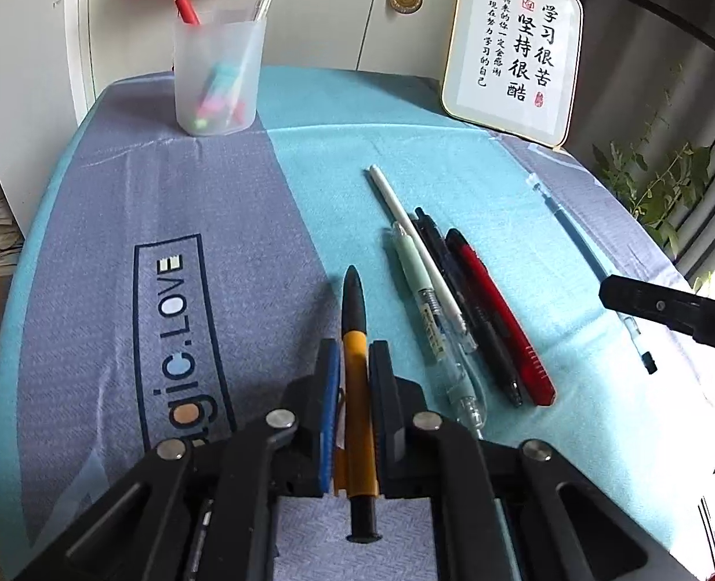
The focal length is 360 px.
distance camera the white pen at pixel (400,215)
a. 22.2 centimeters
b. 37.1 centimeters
a
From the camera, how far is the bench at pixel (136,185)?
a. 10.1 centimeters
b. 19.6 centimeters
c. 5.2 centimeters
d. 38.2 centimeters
b
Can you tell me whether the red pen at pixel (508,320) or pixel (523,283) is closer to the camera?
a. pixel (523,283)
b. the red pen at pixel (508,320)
b
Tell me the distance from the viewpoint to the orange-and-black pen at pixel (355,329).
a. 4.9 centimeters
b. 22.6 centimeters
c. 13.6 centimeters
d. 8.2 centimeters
c
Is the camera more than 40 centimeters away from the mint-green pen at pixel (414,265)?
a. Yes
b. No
b
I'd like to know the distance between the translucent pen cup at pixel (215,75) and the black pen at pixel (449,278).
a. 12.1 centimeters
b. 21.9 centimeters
b
